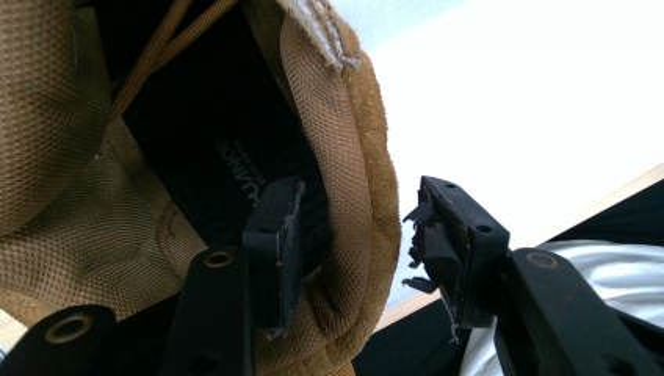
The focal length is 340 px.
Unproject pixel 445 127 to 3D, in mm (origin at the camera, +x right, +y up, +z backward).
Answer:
(75, 40, -226)

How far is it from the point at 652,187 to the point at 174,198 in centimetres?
42.3

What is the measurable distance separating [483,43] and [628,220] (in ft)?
0.882

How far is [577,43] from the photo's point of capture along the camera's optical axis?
0.227m

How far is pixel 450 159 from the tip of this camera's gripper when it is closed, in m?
0.139

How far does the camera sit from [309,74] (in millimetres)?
71

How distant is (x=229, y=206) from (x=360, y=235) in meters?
0.097

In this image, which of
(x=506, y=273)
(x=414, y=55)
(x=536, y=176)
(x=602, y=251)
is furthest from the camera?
(x=602, y=251)

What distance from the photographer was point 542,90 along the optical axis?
0.230m

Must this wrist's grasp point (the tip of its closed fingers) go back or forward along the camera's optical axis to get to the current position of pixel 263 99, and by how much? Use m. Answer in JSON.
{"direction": "forward", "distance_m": 0.051}

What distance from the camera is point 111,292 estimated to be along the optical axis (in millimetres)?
73

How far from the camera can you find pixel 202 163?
16.2 cm

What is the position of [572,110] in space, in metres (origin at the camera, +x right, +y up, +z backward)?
(0.168, 0.055, -0.236)

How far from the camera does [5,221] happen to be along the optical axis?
0.211 ft

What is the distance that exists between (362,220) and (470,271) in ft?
0.088

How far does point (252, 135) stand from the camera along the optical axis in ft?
0.542

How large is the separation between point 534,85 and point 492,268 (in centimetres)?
20.3

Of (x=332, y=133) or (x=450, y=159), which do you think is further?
(x=450, y=159)

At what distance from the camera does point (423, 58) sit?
0.705 feet

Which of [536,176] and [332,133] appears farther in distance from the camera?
[536,176]

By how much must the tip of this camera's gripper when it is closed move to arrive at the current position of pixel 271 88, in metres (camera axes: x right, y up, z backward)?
(-0.039, 0.056, -0.051)

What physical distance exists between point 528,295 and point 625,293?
33.1cm

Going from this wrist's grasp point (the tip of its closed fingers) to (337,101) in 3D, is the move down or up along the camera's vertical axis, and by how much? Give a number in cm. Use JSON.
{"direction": "up", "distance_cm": 2.5}

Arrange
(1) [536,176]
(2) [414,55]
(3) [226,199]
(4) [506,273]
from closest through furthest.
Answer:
(4) [506,273]
(3) [226,199]
(2) [414,55]
(1) [536,176]

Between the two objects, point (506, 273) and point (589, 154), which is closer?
point (506, 273)

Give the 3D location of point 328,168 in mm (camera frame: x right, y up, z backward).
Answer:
(-1, 5, -81)

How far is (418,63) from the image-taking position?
21.5cm
